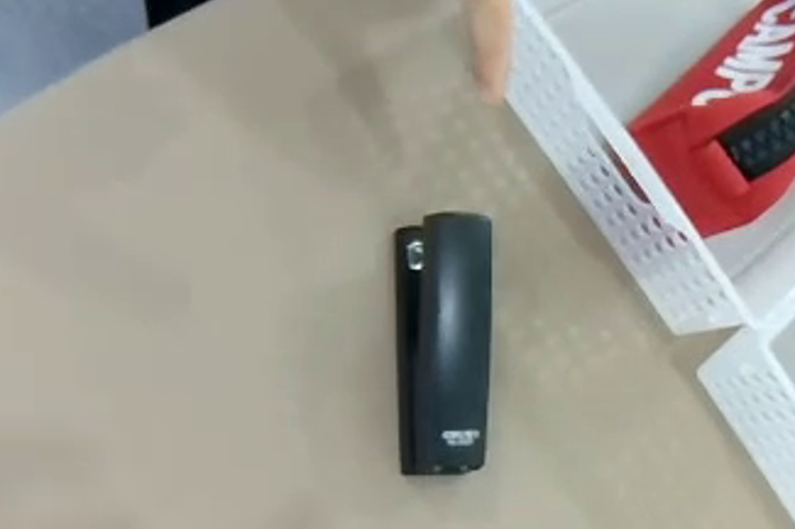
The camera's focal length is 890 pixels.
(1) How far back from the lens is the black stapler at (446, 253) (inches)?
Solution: I'd estimate 14.9 inches.
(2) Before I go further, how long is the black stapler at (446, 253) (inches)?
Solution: around 4.4 inches
